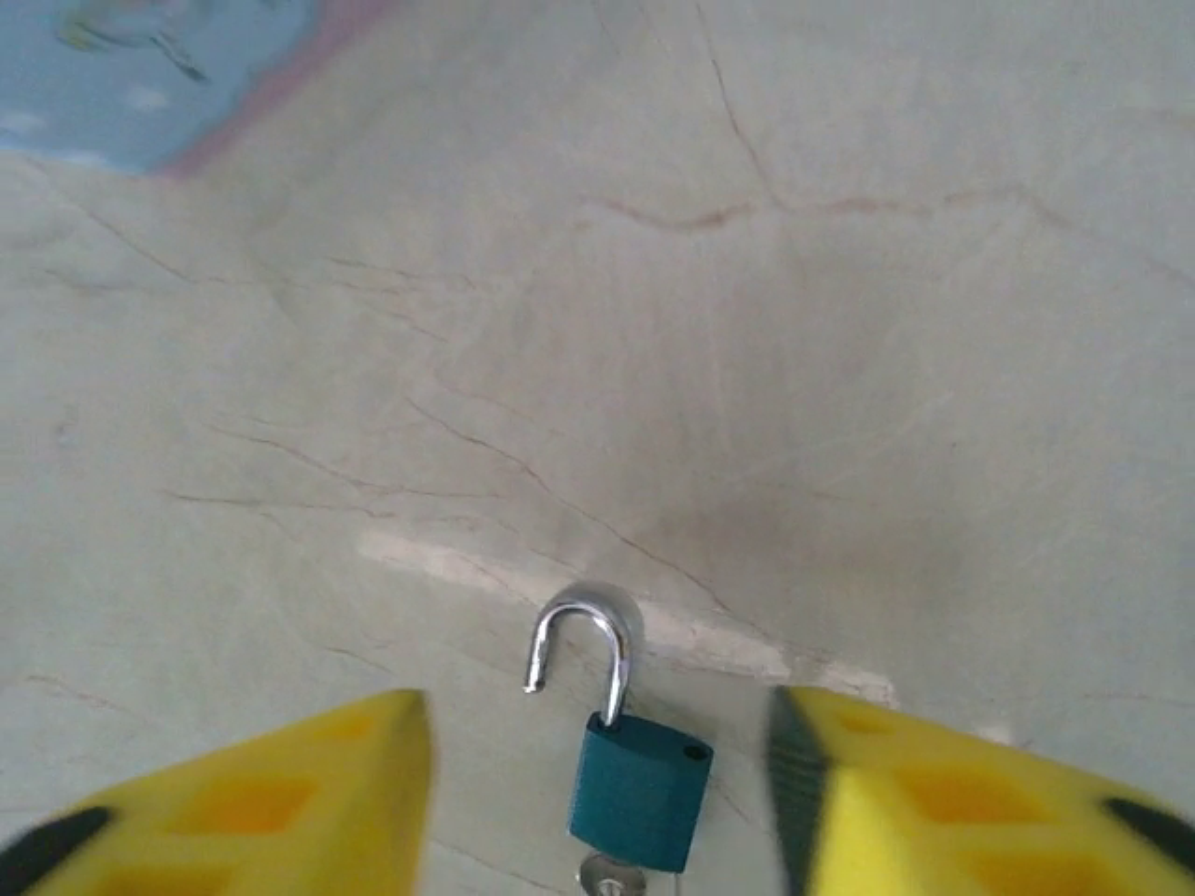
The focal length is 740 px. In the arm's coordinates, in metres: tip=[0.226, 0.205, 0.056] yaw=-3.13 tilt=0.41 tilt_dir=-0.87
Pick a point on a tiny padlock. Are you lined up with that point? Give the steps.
Tiny padlock: pixel (641, 770)
Going straight down, the gripper lands at: (666, 598)
Error right in the picture: about -0.003 m
Error up in the picture: about -0.030 m
Picture right, in the arm's axes = (cos(yaw), sin(yaw)) = (cos(-3.13), sin(-3.13)) = (-1.000, -0.012)
Picture up, in the arm's axes = (-sin(yaw), cos(yaw)) = (0.012, -1.000)
Move = error right * picture right + error up * picture up = -0.003 * (-1.000, -0.012) + (-0.030) * (0.012, -1.000) = (0.003, 0.030) m
Goal = tip + move = (0.226, 0.205) + (0.003, 0.030) = (0.229, 0.235) m
Distance to move = sqrt(0.003^2 + 0.030^2) = 0.030 m
Lined up (within 0.02 m)? 0.030 >= 0.02, so no
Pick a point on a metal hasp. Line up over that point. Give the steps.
Metal hasp: pixel (587, 598)
Going straight down, the gripper lands at: (666, 598)
Error right in the picture: about -0.016 m
Error up in the picture: about -0.001 m
Picture right, in the arm's axes = (cos(yaw), sin(yaw)) = (cos(-3.13), sin(-3.13)) = (-1.000, -0.012)
Picture up, in the arm's axes = (-sin(yaw), cos(yaw)) = (0.012, -1.000)
Move = error right * picture right + error up * picture up = -0.016 * (-1.000, -0.012) + (-0.001) * (0.012, -1.000) = (0.016, 0.001) m
Goal = tip + move = (0.226, 0.205) + (0.016, 0.001) = (0.242, 0.206) m
Distance to move = sqrt(0.016^2 + 0.001^2) = 0.016 m
Lined up before the move (within 0.02 m)? 0.016 < 0.02, so yes
